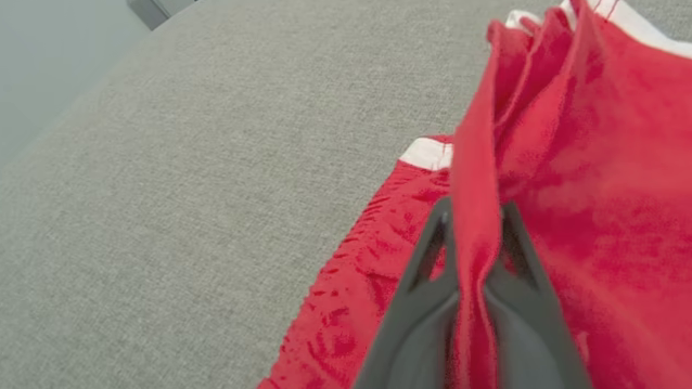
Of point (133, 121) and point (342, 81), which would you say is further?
point (133, 121)

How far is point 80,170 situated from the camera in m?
0.404

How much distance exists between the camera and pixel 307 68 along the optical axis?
34.4 cm

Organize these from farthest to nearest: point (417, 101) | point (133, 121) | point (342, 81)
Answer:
1. point (133, 121)
2. point (342, 81)
3. point (417, 101)

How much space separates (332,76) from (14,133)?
2.724 ft

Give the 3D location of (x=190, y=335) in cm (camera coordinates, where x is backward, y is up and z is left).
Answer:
(-24.9, -6.0, 6.4)

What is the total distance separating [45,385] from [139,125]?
18.4 centimetres

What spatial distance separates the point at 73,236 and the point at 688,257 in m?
0.330

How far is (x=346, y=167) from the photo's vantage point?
0.265 m

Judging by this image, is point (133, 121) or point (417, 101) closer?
point (417, 101)

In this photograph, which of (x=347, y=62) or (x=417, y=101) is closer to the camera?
(x=417, y=101)

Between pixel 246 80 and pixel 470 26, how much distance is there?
156 millimetres

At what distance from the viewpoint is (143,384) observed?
9.73 inches

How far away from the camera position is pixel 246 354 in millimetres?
227

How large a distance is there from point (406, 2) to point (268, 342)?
0.775ft

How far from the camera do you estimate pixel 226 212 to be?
28.7cm

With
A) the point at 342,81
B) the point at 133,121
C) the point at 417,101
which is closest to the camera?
the point at 417,101

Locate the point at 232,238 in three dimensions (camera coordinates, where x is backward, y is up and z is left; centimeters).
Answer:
(-27.3, -2.1, 5.2)

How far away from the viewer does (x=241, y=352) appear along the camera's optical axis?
0.748 feet

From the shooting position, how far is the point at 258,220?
0.892 feet

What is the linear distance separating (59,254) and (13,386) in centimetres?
7.8

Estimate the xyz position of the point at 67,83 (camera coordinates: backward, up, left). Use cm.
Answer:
(-102.4, 19.5, 47.4)

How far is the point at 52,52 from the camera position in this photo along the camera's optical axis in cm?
100.2
